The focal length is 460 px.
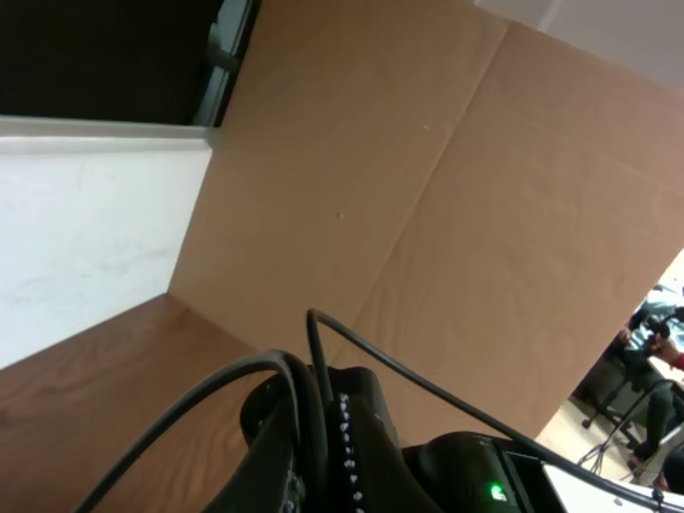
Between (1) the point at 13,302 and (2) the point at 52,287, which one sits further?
(2) the point at 52,287

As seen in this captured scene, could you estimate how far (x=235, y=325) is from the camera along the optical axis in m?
1.014

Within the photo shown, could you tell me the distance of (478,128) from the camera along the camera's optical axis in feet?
2.547

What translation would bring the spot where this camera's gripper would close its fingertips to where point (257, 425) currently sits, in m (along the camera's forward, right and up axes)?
(0.126, -0.036, -0.048)

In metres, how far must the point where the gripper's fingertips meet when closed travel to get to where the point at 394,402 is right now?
0.902

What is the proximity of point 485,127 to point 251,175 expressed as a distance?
0.442 metres

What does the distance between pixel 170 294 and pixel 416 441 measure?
0.630 metres

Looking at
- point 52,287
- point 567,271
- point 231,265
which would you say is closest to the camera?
point 52,287

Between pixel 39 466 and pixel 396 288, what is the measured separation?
2.034 ft

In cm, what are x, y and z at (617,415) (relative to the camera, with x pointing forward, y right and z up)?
(308.0, 180.6, -104.3)

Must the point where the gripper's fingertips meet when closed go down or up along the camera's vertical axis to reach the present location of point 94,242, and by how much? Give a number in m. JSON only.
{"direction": "up", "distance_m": 0.056}

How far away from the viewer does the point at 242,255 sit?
37.97 inches

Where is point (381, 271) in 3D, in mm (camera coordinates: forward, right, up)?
(885, 74, -29)

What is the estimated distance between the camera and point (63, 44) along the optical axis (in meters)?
0.685

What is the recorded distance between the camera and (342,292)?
0.917 meters

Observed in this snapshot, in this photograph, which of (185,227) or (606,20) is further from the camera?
(606,20)

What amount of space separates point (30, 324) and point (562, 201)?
86.7 cm

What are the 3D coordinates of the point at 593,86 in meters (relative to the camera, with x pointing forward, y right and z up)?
(0.717, 0.384, 0.260)

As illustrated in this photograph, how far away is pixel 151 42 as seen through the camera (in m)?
0.822

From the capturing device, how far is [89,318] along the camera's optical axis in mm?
831

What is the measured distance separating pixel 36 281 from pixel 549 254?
813 millimetres

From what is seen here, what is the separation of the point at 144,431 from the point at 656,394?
2589 millimetres

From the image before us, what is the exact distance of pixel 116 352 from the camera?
0.820 m

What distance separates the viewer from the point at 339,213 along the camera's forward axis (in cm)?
87.9

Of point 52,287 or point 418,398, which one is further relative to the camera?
point 418,398

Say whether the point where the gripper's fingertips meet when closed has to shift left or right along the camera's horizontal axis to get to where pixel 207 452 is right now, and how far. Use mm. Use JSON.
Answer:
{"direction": "left", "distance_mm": 209}

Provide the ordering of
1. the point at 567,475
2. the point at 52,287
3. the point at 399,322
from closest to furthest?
the point at 567,475, the point at 52,287, the point at 399,322
